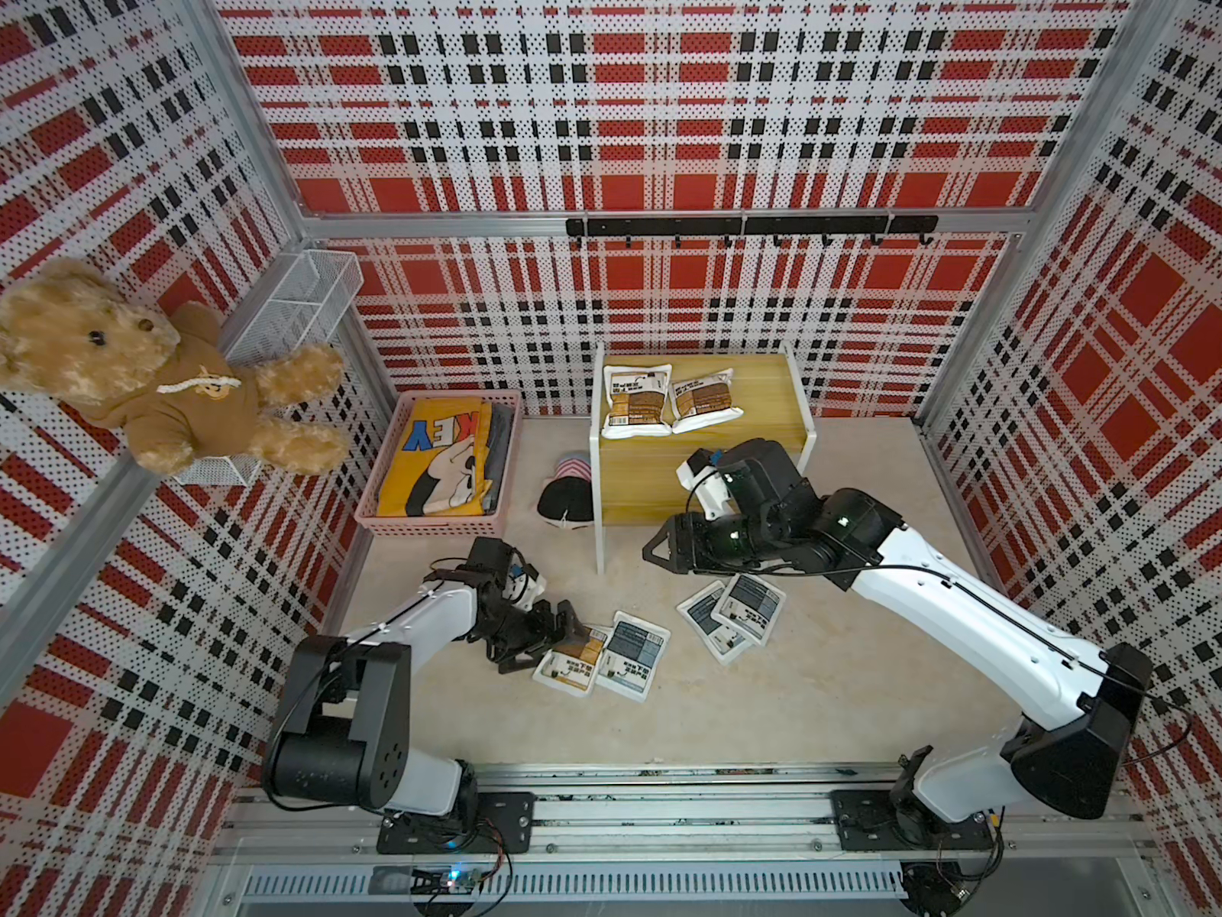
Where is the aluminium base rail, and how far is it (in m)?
(817, 840), 0.739 m
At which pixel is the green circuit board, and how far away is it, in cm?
(422, 879), 73.2 cm
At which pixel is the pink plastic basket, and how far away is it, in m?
(445, 464), 1.069 m
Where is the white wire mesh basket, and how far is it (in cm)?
(302, 301), 79.2 cm
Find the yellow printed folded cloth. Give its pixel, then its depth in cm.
(440, 464), 106.8 cm
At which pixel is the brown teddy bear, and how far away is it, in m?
(59, 332), 0.487 m
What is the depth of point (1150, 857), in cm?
72.9
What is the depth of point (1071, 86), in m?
0.790
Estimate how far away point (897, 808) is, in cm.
67.0
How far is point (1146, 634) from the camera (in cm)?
74.4
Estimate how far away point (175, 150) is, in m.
0.690
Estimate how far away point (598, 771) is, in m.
0.818
